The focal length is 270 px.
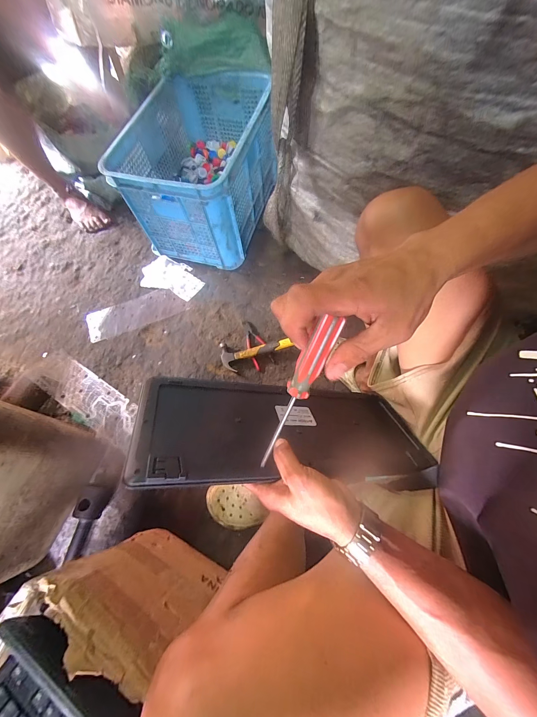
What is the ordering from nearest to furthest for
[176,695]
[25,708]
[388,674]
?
[176,695], [388,674], [25,708]

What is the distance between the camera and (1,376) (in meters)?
0.761

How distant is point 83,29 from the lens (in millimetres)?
701

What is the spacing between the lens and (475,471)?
284 mm

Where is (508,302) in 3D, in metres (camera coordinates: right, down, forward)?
(0.597, -0.141, 0.661)

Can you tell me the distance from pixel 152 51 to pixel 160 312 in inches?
29.51

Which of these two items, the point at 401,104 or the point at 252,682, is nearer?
the point at 252,682

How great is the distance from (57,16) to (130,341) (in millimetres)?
858

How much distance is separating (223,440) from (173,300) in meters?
0.669

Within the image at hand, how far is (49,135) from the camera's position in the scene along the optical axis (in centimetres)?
82.3

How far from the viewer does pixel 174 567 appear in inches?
17.59

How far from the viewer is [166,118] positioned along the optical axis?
853mm

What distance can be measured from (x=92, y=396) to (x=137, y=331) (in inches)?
8.71

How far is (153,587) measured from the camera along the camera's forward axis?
37.2 centimetres

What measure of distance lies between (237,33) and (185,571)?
4.145ft

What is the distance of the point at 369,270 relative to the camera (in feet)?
0.659

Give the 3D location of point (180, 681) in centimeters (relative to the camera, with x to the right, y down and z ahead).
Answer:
(-6.9, 25.2, 21.3)

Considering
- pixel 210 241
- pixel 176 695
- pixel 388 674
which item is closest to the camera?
pixel 176 695

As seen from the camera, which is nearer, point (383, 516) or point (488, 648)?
point (488, 648)

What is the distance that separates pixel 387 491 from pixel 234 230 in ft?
2.506

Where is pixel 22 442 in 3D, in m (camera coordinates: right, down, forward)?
(-0.408, 0.138, 0.446)

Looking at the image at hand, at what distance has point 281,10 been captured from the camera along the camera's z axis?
38.5 cm

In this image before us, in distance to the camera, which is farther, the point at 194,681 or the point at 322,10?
the point at 322,10
